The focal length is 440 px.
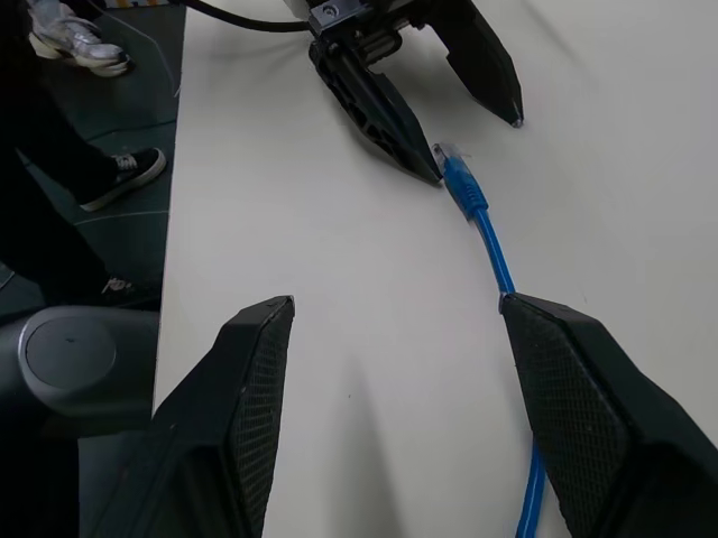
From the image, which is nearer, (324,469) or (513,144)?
(324,469)

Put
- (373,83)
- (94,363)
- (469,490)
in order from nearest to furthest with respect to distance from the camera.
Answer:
(469,490) → (373,83) → (94,363)

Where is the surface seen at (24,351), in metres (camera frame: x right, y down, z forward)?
(-0.231, 0.057, 0.306)

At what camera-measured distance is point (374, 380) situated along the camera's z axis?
0.524ft

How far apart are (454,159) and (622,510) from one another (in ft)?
0.543

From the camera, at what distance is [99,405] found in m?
0.316

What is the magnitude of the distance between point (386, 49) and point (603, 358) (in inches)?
7.48

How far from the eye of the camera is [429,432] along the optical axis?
150mm

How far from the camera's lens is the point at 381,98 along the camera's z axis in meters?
0.195

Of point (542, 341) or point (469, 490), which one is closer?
point (542, 341)

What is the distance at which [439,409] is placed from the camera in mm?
153

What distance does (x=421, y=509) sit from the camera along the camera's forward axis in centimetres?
13.9

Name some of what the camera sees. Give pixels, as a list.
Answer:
- cable [495,253]

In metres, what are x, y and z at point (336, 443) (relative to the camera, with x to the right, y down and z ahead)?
(-0.006, 0.059, 0.150)

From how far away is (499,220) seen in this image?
0.628ft

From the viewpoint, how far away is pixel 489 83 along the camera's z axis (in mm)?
218

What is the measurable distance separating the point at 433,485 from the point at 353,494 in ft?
0.085

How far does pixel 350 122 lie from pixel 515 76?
83mm
